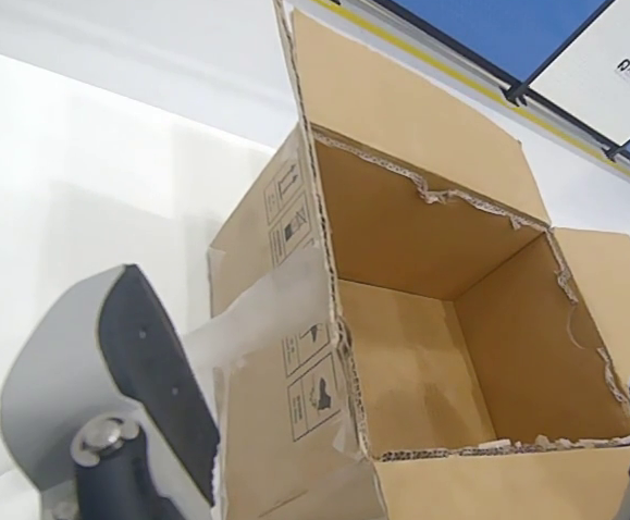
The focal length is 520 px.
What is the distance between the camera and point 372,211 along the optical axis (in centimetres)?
44.2

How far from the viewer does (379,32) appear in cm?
255.7

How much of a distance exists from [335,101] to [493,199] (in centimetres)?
17.5

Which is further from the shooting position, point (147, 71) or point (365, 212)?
point (147, 71)

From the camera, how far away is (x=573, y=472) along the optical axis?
12.10 inches

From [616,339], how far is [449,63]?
2701 mm

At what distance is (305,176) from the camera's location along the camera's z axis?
12.99 inches

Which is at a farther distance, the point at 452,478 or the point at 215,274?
the point at 215,274

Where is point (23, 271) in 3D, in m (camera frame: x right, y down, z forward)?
(-0.197, 0.008, 0.385)

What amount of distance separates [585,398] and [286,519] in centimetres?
31.7

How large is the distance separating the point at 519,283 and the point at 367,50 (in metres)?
0.280

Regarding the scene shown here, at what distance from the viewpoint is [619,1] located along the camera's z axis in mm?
2674

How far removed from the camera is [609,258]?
531mm

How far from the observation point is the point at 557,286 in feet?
1.630

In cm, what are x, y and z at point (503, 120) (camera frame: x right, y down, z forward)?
(106.8, -80.3, 286.4)

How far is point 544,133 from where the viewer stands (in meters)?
3.149

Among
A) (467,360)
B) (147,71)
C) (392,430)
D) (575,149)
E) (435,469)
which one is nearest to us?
(435,469)

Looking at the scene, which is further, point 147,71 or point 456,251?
point 147,71

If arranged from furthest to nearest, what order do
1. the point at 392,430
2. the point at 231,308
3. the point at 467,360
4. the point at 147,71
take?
1. the point at 147,71
2. the point at 467,360
3. the point at 392,430
4. the point at 231,308

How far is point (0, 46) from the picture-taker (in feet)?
4.205

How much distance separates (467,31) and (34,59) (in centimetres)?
220.0

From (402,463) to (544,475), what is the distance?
0.108 meters

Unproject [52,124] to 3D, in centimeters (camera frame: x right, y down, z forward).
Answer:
(-21.4, -11.1, 46.6)
